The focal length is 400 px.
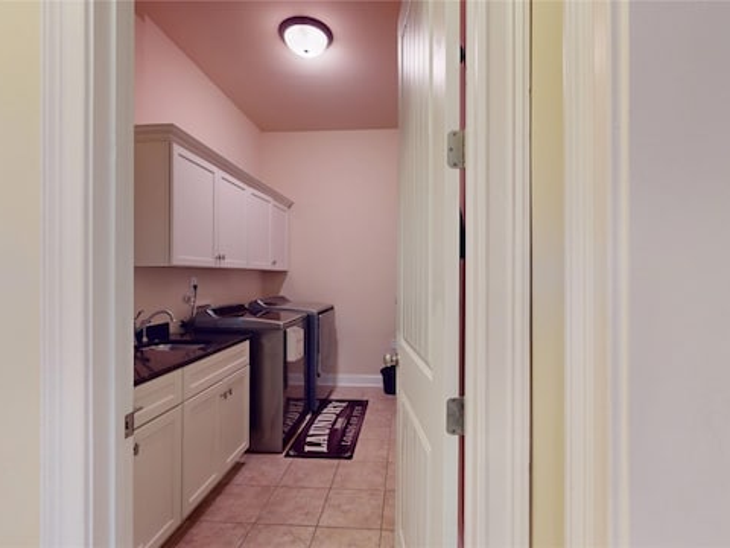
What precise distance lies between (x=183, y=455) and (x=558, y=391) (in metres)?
1.81

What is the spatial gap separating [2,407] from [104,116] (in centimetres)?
63

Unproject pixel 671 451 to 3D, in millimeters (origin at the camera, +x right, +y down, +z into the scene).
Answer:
(361, 208, 459)

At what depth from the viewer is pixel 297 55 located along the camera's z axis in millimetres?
2872

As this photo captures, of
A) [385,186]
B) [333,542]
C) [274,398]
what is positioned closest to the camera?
[333,542]

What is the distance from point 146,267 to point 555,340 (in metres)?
2.33

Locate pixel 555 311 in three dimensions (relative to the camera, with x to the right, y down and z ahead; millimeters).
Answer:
(328, 64, 676)

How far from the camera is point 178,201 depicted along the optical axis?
229 centimetres

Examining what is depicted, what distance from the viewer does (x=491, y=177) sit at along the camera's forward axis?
2.42 feet

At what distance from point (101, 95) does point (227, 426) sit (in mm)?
1954

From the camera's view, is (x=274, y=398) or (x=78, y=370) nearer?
(x=78, y=370)

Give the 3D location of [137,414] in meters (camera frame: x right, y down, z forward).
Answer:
(-0.85, 0.53, 1.55)

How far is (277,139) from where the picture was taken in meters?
4.55

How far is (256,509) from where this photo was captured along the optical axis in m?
2.15

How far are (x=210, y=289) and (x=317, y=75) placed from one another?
1.90 m

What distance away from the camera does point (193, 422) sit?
198 centimetres

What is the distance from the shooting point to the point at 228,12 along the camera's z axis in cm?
243

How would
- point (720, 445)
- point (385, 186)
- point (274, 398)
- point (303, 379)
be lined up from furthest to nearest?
point (385, 186) > point (303, 379) > point (274, 398) > point (720, 445)

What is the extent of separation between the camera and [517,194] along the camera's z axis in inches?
28.6

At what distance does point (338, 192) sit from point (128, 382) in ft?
12.4

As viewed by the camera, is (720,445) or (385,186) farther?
(385,186)

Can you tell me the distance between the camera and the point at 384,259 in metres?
4.47

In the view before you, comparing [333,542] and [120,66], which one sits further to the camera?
[333,542]
